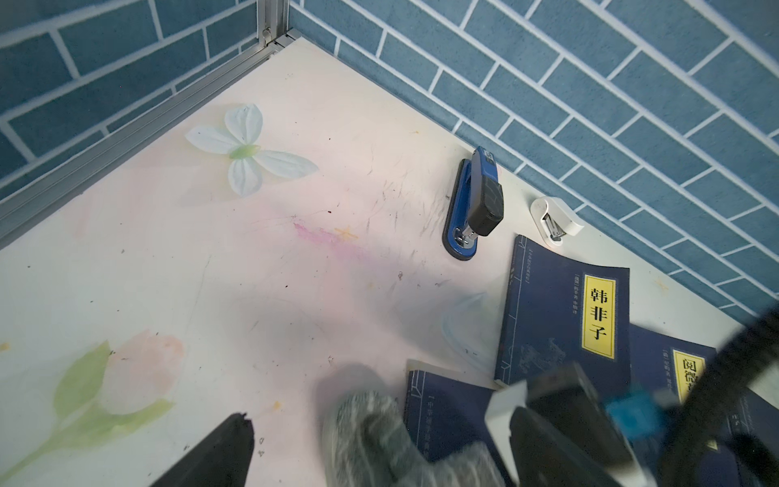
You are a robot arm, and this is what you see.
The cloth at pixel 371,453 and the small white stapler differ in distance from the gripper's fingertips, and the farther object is the small white stapler.
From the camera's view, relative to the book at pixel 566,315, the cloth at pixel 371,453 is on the left.
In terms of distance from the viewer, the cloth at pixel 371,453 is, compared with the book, closer.
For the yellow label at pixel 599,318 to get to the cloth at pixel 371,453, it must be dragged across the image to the left.
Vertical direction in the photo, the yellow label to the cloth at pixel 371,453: down.
